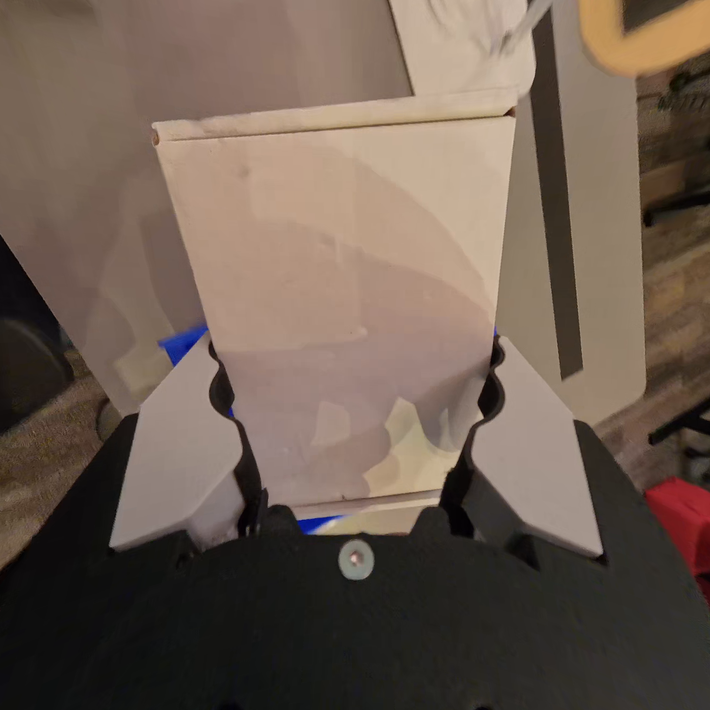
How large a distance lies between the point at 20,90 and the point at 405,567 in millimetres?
414

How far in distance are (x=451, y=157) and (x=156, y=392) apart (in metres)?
0.113

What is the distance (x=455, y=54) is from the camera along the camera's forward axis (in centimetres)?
33.0

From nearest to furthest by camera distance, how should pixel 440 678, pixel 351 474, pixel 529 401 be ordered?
pixel 440 678 → pixel 529 401 → pixel 351 474

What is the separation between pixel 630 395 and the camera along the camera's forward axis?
547 mm

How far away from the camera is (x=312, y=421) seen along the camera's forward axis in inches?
4.81

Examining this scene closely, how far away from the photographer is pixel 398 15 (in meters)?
0.306

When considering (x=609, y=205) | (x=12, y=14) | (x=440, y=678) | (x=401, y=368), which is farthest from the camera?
(x=609, y=205)

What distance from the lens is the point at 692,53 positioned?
19.3cm

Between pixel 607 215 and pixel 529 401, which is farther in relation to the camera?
pixel 607 215

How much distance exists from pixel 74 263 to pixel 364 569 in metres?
0.357

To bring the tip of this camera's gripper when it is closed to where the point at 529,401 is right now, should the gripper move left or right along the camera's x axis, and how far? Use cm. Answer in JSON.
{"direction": "right", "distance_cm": 5.1}

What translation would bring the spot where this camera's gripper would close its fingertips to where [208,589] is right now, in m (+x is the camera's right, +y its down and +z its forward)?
(-0.023, 0.051, -0.106)

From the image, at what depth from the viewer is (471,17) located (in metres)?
0.322

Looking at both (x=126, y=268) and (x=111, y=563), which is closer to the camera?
(x=111, y=563)

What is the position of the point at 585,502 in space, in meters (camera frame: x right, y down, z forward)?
(0.048, 0.031, 0.062)

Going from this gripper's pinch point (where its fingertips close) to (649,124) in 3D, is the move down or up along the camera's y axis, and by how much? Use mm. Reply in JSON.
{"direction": "up", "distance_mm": 981}

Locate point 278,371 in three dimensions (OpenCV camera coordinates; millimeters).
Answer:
(-29, 6, 112)

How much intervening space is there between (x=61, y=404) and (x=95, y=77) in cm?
99.0

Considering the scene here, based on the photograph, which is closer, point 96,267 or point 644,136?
point 96,267

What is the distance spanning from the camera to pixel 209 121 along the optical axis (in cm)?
8.2

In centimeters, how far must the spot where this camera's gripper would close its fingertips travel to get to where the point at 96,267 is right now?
27.6

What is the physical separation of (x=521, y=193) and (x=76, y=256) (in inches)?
19.83

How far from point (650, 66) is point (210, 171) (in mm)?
304

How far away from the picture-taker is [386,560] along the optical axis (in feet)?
0.163

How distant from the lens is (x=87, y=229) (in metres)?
0.267

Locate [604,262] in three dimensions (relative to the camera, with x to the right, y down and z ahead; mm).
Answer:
(387, -144, 462)
